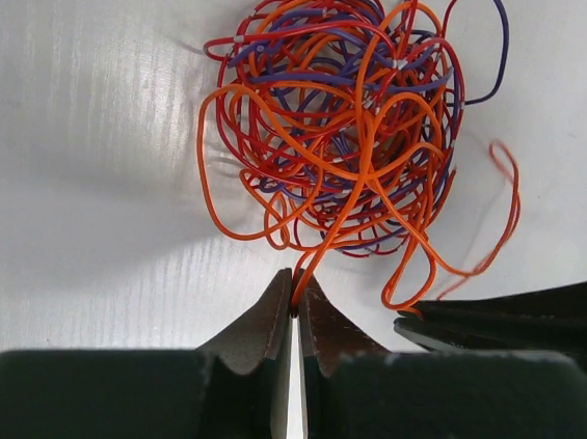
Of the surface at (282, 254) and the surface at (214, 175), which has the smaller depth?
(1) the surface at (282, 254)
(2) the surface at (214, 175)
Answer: 2
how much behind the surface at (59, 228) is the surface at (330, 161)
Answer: 1 inch.
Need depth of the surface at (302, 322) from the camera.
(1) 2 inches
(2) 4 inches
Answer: 2
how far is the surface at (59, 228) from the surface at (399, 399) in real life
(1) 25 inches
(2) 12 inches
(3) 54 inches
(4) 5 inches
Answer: 4
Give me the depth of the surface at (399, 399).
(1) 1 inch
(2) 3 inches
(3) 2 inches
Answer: 1
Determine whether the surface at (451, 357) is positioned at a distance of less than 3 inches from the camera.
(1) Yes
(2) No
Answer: 1
